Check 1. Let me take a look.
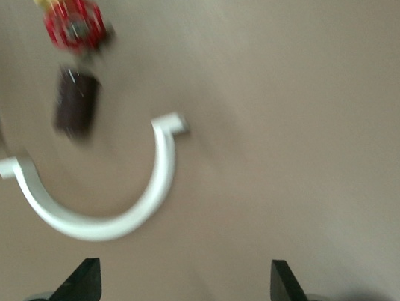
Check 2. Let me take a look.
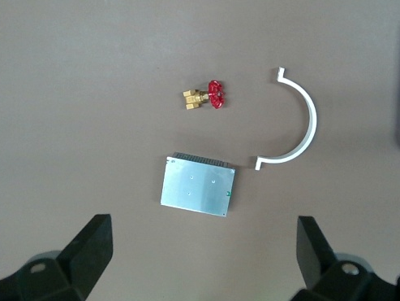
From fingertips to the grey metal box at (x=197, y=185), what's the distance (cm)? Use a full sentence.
Measured from the fingertips, the grey metal box at (x=197, y=185) is 44.3 cm away.
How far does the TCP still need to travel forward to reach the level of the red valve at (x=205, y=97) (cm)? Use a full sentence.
The red valve at (x=205, y=97) lies ahead of the gripper tips, along the gripper axis, by 42.7 cm.
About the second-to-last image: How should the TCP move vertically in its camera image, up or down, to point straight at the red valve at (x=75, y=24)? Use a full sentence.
In the wrist camera frame, the gripper points at the red valve at (x=75, y=24) by going up.
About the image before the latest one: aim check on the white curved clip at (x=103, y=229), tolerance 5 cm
no
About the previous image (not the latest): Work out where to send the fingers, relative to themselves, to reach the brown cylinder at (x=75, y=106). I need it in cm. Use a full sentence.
To land the fingertips on the brown cylinder at (x=75, y=106), translate the gripper 11.3 cm left, 10.8 cm up and 12.2 cm forward.
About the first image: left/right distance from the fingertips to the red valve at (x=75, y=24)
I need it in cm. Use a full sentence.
The arm's lateral step to align the jaws with the red valve at (x=75, y=24) is 10.2 cm left.
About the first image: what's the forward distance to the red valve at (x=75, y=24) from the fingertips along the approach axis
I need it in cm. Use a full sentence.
Only counting the approach direction, the red valve at (x=75, y=24) is forward of the fingertip plane by 10.2 cm.
